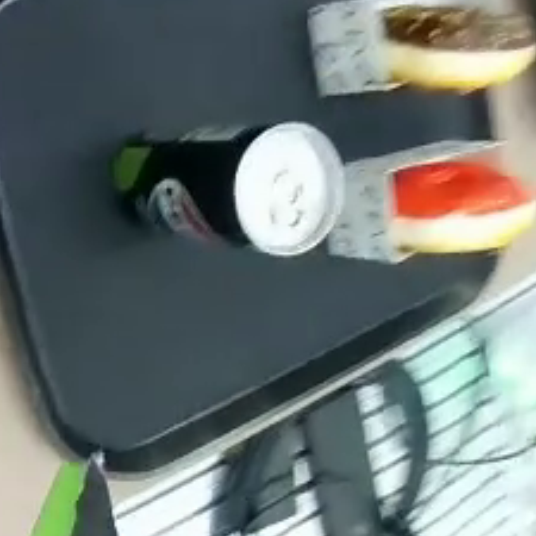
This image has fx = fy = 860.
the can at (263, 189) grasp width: 45 millimetres
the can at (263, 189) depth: 333 millimetres
